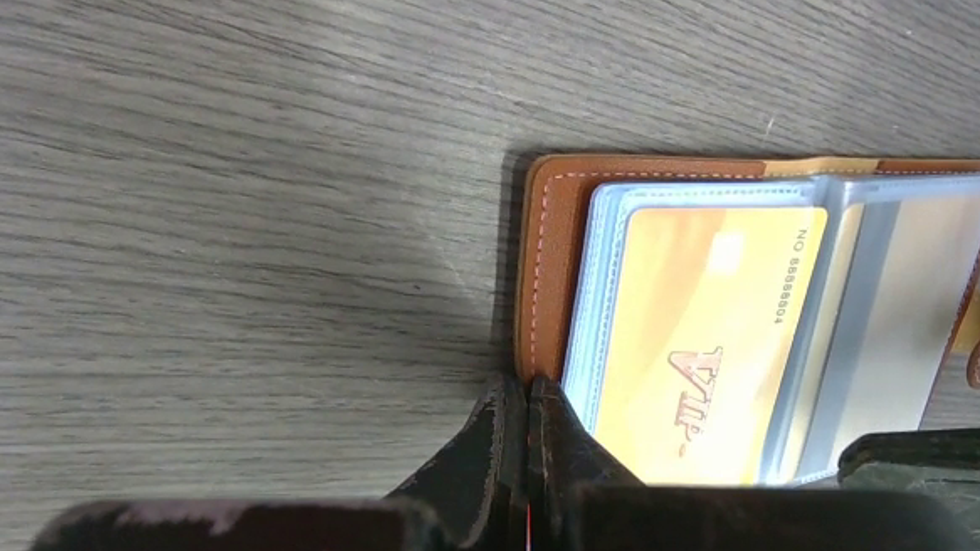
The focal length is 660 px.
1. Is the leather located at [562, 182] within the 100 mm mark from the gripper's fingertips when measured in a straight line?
yes
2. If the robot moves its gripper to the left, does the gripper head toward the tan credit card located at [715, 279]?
no
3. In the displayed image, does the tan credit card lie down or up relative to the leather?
down
